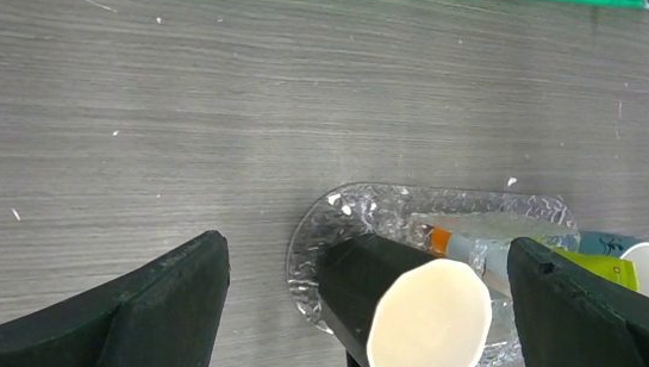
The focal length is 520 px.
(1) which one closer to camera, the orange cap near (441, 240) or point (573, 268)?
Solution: point (573, 268)
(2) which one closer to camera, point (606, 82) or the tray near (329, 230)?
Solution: the tray near (329, 230)
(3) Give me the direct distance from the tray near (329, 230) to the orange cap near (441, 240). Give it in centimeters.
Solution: 8.2cm
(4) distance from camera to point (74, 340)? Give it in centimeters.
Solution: 7.7cm
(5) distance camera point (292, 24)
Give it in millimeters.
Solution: 352mm
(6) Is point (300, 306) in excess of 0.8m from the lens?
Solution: no
